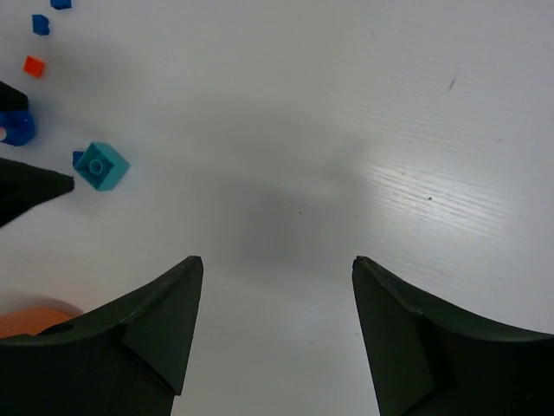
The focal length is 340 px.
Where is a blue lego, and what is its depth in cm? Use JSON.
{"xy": [102, 166], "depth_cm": 30.1}
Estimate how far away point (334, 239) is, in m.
0.29
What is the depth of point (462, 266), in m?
0.28
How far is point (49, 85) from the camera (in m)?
0.32
